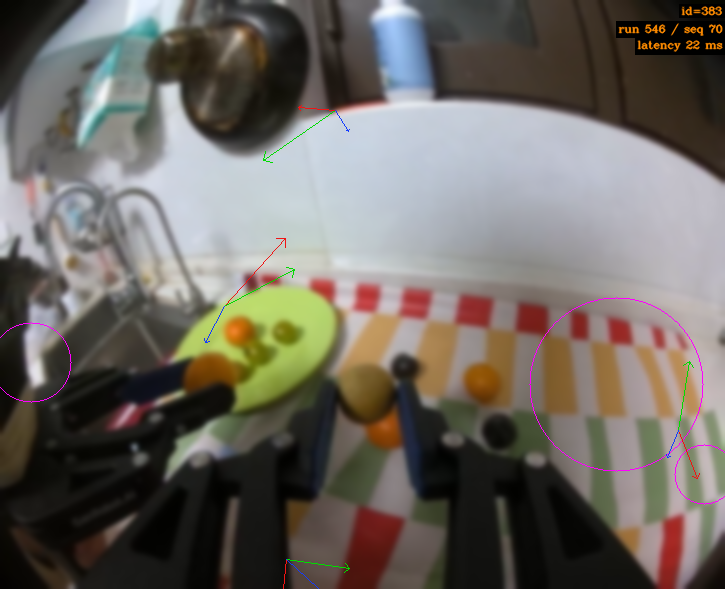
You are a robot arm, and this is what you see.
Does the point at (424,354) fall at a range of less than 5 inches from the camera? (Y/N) N
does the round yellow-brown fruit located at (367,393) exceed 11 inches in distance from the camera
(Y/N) N
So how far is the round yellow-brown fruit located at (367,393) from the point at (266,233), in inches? 14.2 inches
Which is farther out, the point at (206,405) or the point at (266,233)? The point at (266,233)
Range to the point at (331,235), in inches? 14.3 inches
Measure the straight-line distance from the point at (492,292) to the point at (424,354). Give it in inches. 4.6 inches
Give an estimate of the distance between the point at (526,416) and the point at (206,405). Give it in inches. 9.6 inches
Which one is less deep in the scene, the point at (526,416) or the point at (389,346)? The point at (526,416)
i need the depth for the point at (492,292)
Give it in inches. 12.3 inches
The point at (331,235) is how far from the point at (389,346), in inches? 6.6 inches
